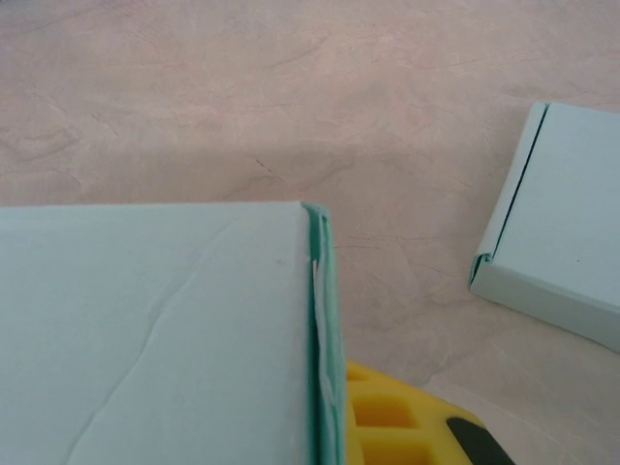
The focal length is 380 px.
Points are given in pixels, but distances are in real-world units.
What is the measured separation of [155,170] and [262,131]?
9.2cm

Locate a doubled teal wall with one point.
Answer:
(325, 329)

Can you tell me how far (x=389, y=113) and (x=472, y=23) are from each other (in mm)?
110

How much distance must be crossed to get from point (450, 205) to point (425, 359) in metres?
0.10

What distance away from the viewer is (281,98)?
12.29 inches

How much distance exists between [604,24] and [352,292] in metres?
0.27

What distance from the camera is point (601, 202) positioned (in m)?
0.17

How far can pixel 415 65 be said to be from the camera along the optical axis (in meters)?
0.29

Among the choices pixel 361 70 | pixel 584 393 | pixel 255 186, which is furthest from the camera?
pixel 361 70

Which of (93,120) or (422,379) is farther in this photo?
(93,120)

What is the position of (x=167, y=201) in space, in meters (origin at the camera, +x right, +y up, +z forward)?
(-0.105, 0.025, 0.289)

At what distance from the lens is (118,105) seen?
0.36 m

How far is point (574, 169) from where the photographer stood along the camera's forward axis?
0.605ft

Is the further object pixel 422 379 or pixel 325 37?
pixel 325 37

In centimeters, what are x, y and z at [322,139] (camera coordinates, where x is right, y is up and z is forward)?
(1.2, 7.0, 28.2)

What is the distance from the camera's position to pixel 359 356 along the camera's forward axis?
0.21 meters

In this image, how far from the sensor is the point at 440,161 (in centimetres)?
25.1

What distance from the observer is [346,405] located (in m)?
0.07
